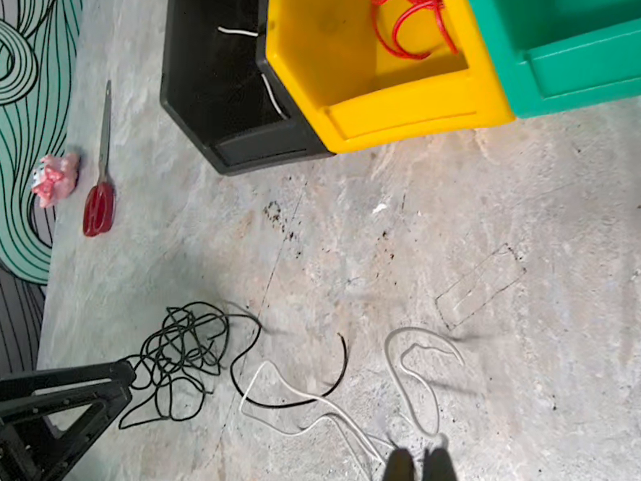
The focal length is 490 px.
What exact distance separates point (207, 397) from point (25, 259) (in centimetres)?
47.1

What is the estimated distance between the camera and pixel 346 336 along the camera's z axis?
320 millimetres

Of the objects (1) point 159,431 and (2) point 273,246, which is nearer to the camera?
(2) point 273,246

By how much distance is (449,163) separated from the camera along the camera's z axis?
267 millimetres

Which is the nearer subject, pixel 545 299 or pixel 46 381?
pixel 545 299

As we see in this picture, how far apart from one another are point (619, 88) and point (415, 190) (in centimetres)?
13.2

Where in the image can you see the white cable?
[412,330]

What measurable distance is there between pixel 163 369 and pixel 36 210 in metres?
0.421

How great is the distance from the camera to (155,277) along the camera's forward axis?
0.518 metres

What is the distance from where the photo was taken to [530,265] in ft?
0.749

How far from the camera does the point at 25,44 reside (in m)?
0.760

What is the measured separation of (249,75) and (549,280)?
277 mm

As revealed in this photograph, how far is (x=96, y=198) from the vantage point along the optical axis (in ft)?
2.024

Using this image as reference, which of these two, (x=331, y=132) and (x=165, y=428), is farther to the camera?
(x=165, y=428)

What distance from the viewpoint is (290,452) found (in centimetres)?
35.2

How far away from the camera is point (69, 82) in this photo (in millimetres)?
795

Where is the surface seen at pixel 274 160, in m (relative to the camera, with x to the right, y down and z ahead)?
(-0.027, -0.051, 0.338)

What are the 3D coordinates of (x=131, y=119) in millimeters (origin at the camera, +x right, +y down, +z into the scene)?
(-204, -130, 590)
